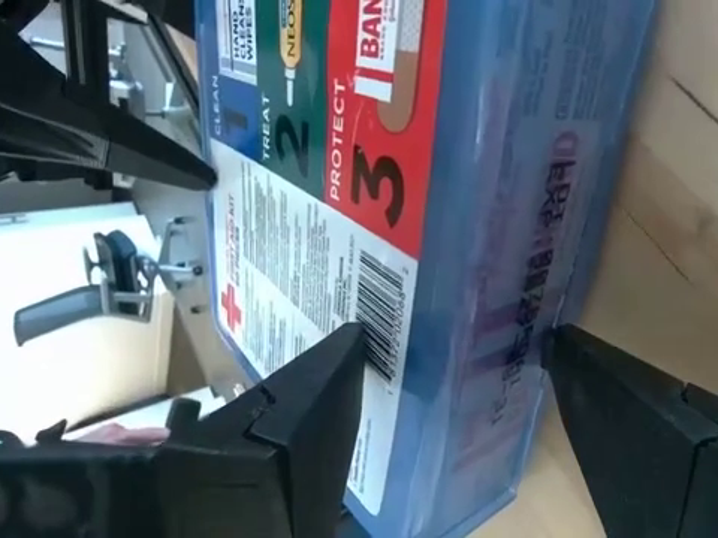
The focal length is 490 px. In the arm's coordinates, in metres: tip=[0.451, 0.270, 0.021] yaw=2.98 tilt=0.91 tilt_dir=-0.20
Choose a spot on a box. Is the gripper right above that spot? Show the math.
Box: at (416, 118)
Going straight down, the gripper lands at: (470, 352)
Gap right in the image ≈ -0.001 m
Gap up in the image ≈ 0.049 m
Image right, in the arm's axes = (cos(yaw), sin(yaw)) = (cos(2.98), sin(2.98)) = (-0.987, 0.161)
Image up, in the arm's axes = (-sin(yaw), cos(yaw)) = (-0.161, -0.987)
Move = gap right × image right + gap up × image up = -0.001 × (-0.987, 0.161) + 0.049 × (-0.161, -0.987) = (-0.007, -0.049) m
New position = tip + move = (0.451, 0.270) + (-0.007, -0.049) = (0.444, 0.221) m
Length of the move = √((-0.007)² + (-0.049)²) = 0.049 m
Lined up (within 0.02 m)? 0.049 ≥ 0.02, so no
